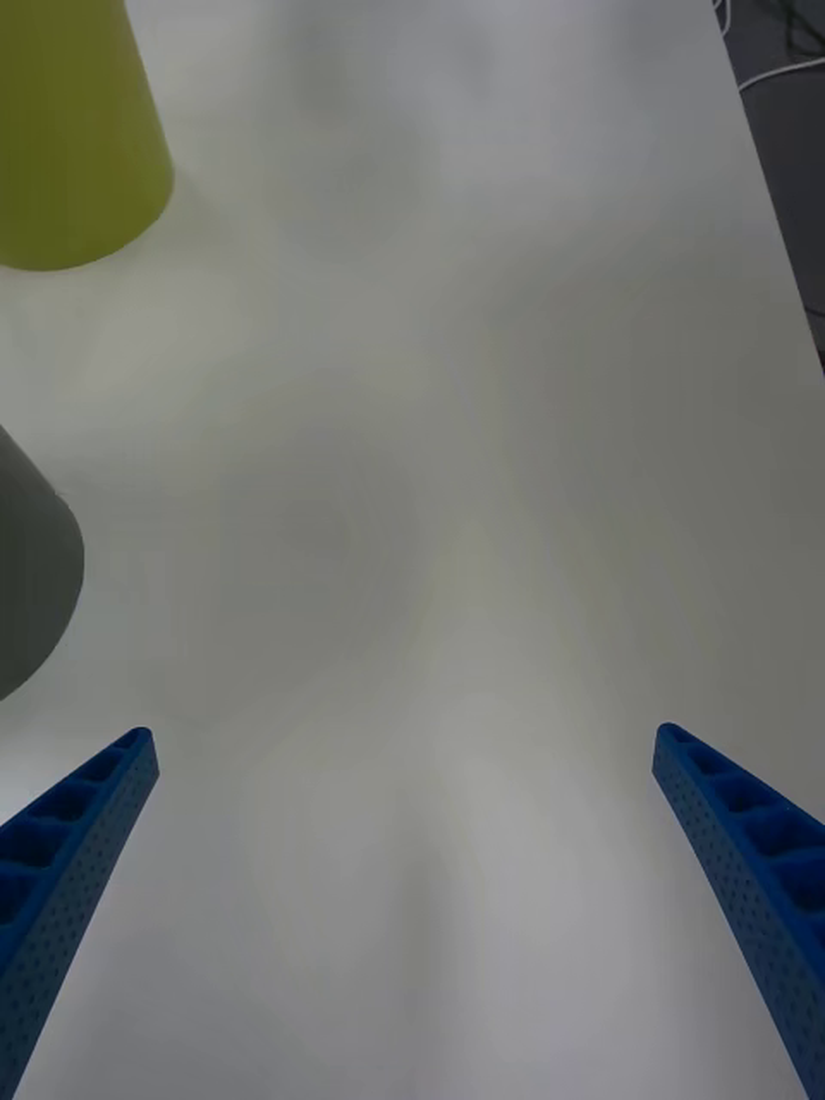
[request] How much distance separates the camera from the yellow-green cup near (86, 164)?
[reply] approximately 0.419 m
